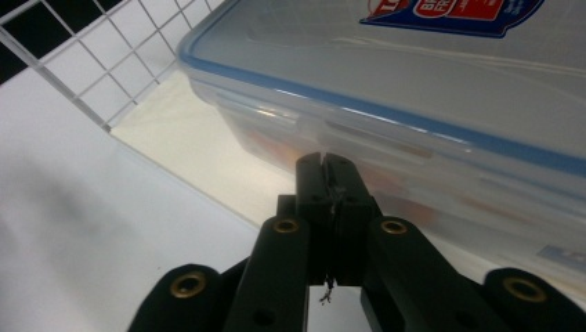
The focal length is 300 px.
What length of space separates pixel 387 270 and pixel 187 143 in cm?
16.3

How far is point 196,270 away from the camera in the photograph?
6.6cm

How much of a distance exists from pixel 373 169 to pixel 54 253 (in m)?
0.202

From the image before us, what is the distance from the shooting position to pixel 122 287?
162 millimetres

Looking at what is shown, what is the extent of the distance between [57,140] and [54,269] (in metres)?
0.128

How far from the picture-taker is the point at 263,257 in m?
0.065

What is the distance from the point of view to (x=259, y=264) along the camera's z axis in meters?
0.063

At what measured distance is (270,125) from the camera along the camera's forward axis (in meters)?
0.121

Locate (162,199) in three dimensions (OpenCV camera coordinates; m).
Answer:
(-0.083, 0.022, 0.191)

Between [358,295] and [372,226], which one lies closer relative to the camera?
[372,226]

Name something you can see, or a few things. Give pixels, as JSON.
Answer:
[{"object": "container", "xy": [415, 104]}]

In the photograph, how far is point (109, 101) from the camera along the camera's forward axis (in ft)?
0.887

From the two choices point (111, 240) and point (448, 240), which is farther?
point (111, 240)

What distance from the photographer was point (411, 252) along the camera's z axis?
0.067 meters

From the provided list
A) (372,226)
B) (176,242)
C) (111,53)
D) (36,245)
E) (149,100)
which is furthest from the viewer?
(111,53)

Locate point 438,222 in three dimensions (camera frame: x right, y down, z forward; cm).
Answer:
(5.3, 2.0, 10.8)

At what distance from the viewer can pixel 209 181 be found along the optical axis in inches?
6.81

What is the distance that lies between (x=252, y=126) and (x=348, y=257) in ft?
0.255
